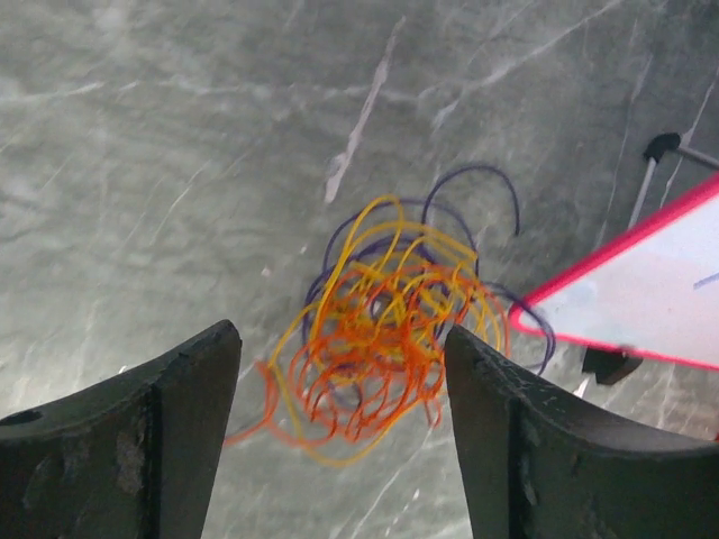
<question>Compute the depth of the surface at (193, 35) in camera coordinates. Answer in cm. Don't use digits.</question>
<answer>twenty-three centimetres</answer>
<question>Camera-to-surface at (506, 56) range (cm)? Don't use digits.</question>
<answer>twenty-eight centimetres</answer>
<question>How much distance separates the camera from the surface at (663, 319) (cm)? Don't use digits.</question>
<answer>twenty-seven centimetres</answer>
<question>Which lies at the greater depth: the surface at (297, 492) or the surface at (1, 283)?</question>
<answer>the surface at (297, 492)</answer>
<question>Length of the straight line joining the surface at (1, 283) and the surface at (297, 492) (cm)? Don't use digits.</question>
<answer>nineteen centimetres</answer>
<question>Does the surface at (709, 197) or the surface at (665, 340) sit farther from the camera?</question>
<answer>the surface at (665, 340)</answer>
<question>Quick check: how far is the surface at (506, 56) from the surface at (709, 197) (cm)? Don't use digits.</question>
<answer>fifteen centimetres</answer>
